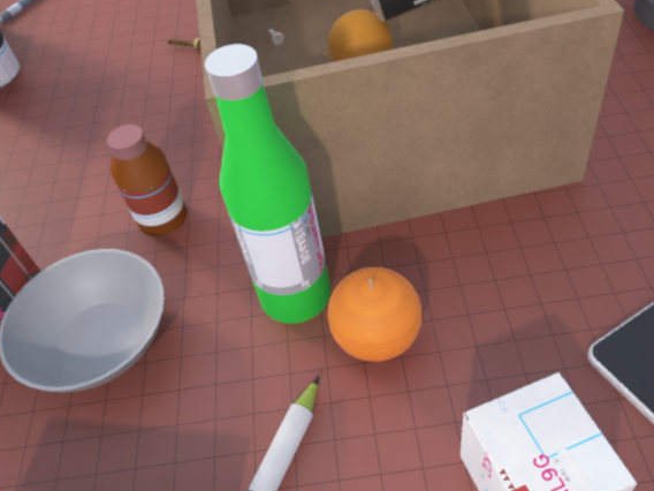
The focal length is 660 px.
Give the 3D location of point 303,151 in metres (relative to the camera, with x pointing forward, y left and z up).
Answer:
(0.510, 0.018, 0.072)

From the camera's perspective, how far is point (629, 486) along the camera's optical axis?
361mm

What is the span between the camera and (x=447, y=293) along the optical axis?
536 millimetres

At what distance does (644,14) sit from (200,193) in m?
0.51

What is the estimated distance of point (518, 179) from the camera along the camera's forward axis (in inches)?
22.74

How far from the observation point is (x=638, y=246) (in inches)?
21.35

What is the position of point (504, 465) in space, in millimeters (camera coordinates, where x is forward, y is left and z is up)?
(376, -101, -124)

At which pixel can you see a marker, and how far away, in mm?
(280,453), 451 mm

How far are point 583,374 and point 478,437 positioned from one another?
13.3 centimetres

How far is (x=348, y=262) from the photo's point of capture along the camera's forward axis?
569 mm

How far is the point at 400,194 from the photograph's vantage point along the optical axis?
56.5cm

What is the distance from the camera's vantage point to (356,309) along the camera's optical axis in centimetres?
46.4

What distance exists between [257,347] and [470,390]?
167 millimetres

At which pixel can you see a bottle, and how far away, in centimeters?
[145, 182], 56.4 centimeters

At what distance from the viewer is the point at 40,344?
539 mm
